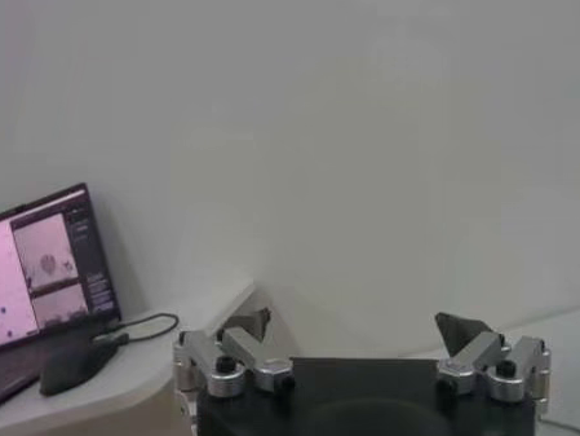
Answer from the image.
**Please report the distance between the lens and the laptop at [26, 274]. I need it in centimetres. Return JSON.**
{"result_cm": 81.9}

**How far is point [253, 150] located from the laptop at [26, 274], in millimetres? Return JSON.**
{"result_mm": 476}

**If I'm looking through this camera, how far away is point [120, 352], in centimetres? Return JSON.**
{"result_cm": 57.6}

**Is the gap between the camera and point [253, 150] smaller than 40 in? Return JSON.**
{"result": true}

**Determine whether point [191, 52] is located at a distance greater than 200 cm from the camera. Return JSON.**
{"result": false}

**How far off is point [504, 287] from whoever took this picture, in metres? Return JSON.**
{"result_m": 0.644}

